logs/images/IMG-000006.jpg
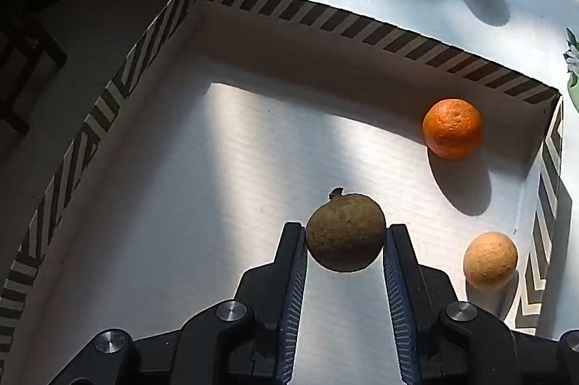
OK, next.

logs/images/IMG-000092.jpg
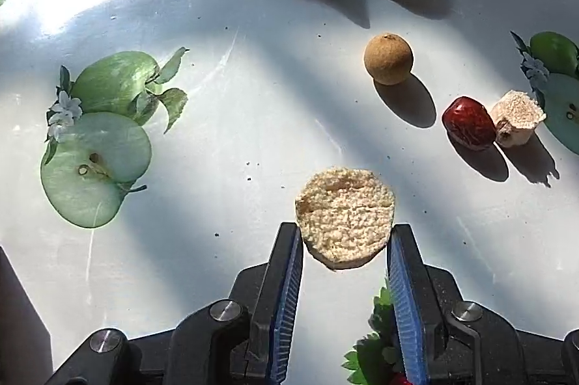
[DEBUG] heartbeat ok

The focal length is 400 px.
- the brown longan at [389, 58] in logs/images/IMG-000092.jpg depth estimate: 7 inches.
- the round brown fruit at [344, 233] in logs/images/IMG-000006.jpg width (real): 1 inch.
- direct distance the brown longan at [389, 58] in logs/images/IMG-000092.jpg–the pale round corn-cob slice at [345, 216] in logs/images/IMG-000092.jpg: 4 inches.
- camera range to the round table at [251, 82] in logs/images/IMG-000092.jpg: 7 inches.
